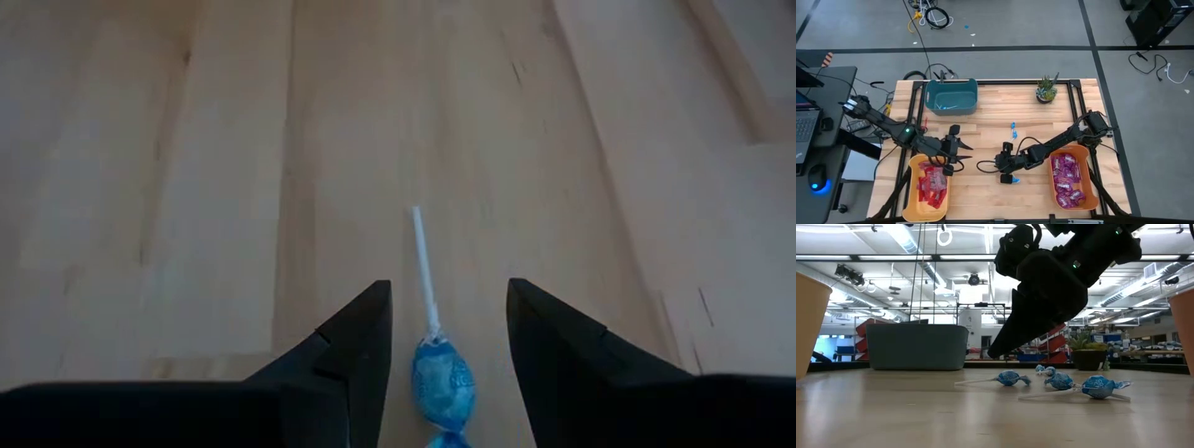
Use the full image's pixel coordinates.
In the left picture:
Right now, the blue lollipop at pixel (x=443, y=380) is 3.1 cm from the gripper tips.
